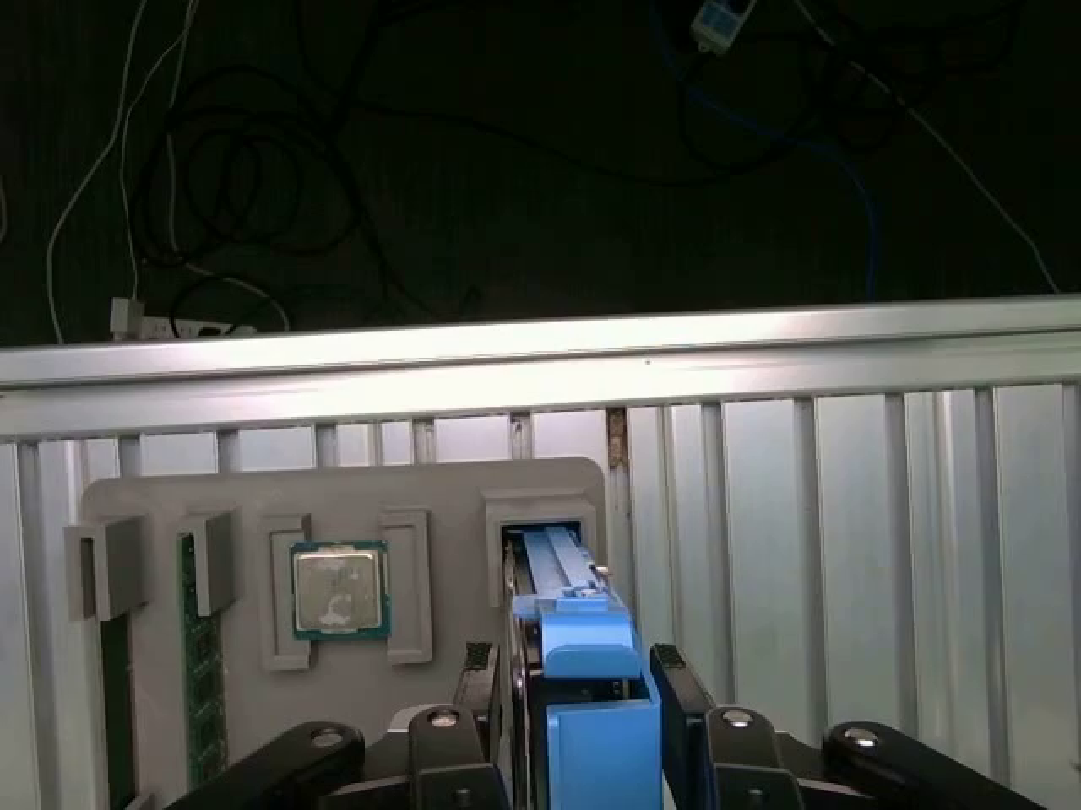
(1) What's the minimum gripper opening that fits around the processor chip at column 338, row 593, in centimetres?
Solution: 3.6 cm, roughly.
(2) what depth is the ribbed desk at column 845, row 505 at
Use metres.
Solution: It's about 0.285 m away.
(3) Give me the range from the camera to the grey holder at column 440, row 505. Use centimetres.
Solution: It's about 26.7 cm away.
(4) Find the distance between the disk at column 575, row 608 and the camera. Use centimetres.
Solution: The camera is 13.3 cm from the disk at column 575, row 608.
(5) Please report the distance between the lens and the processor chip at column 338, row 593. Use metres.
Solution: 0.254 m or so.
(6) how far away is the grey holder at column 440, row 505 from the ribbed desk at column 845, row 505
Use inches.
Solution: roughly 6.8 in
